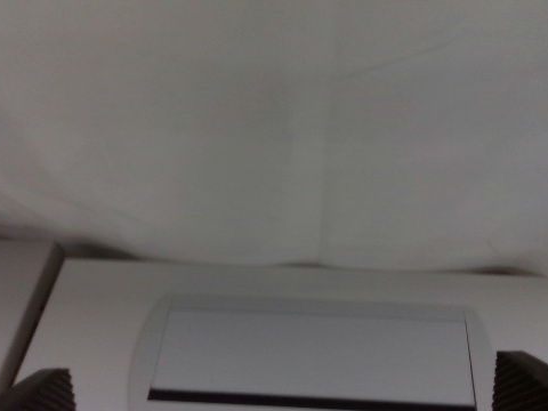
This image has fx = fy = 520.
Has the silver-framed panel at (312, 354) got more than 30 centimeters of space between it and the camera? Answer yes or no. Yes.
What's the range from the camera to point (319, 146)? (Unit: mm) About 385 millimeters from the camera.
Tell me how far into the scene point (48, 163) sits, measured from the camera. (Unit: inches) Maybe 17.7 inches.
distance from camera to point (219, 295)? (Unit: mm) Maybe 575 millimeters.
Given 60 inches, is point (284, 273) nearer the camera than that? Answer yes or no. Yes.
